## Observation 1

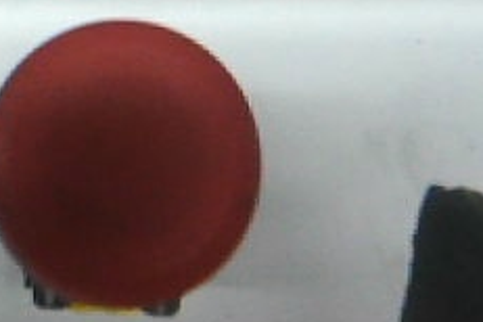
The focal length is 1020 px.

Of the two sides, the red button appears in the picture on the left.
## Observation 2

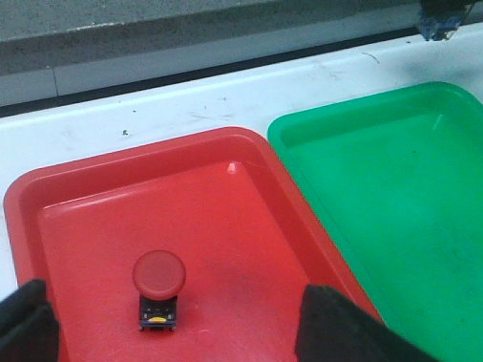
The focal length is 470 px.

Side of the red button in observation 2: left.
